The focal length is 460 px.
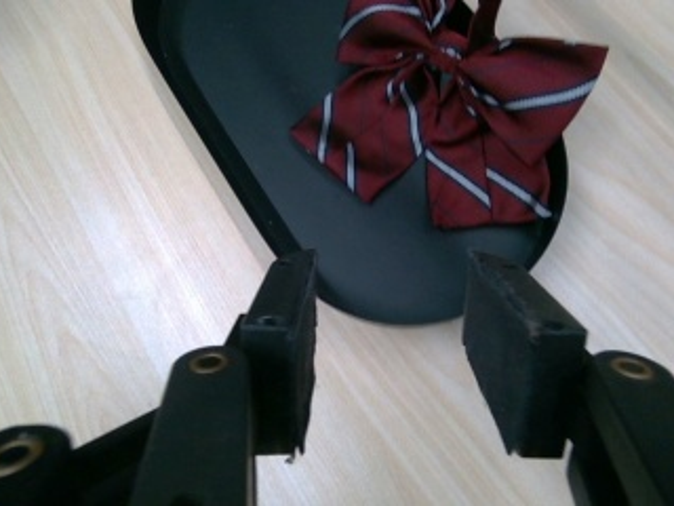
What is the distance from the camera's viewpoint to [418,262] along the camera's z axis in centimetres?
24.0

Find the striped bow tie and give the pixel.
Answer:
(453, 100)

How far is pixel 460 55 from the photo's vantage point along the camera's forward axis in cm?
21.5

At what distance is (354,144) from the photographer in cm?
25.3

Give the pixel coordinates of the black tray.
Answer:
[217,64]

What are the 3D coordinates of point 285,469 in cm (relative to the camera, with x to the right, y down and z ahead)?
(-2.5, 10.6, 22.5)

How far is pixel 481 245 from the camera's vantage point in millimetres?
237

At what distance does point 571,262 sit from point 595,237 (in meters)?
0.019

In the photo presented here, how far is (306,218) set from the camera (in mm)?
253

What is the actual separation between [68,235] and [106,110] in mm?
81

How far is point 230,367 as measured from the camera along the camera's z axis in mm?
68

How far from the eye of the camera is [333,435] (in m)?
0.226

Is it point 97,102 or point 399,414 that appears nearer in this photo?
point 399,414

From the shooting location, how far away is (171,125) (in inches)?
10.97

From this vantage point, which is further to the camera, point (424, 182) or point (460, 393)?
point (424, 182)

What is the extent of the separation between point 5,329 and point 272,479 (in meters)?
0.173

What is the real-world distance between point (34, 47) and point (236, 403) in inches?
13.63

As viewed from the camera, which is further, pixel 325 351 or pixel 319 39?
pixel 319 39

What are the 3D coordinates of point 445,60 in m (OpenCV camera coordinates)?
(0.052, -0.093, 0.218)
